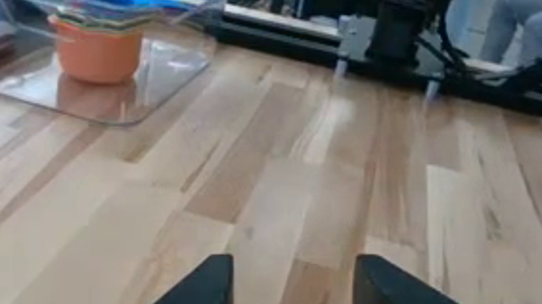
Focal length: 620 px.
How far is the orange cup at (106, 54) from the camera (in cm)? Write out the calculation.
Real size ≈ 6.8 cm
Opposite edges: (58, 48), (139, 59)
Size in pixels = √((139 - 58)² + (59 - 48)²) = 82 px
Distance = focal length · real size / size in pixels = 620 · 6.8 / 82 = 51.4 cm
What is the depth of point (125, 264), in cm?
37.0
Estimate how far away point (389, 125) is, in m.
0.622
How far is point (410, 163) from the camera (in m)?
0.554
